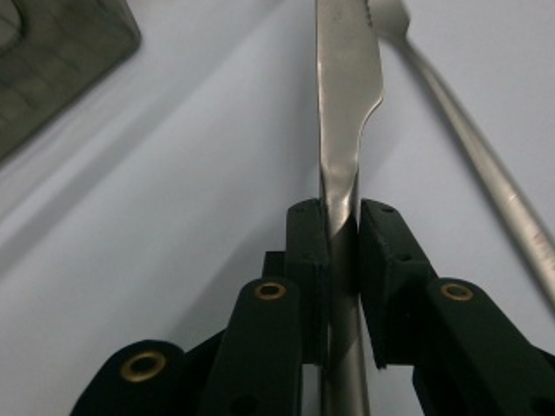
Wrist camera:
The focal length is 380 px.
### How far back from the lens is the surface at (448, 285)?
That's 0.069m.

### Let me know the depth of the surface at (179, 253).
Looks like 0.130m.

### Compute the depth of the blade at (347, 78) in camera coordinates.
Estimated at 0.104m.

### How far is the fork at (495, 174) away from the surface at (448, 285)?
Around 0.083m.

